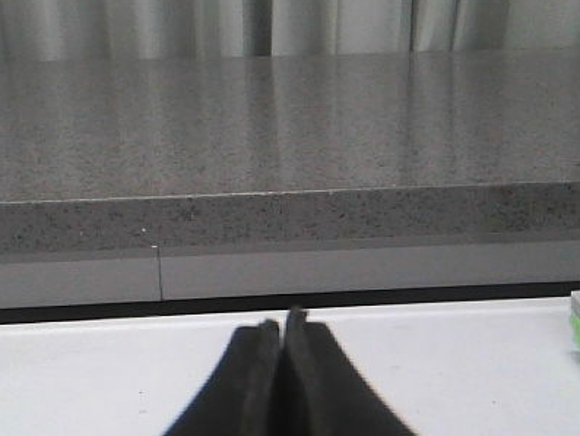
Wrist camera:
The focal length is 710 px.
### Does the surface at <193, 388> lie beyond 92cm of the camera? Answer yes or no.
no

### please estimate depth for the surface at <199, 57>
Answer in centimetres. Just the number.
112.8

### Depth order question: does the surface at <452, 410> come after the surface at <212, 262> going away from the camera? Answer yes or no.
no

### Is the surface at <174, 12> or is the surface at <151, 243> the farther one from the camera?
surface at <174, 12>

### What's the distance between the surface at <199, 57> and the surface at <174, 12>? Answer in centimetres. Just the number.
7.8

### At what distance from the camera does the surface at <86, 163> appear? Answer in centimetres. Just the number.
58.3

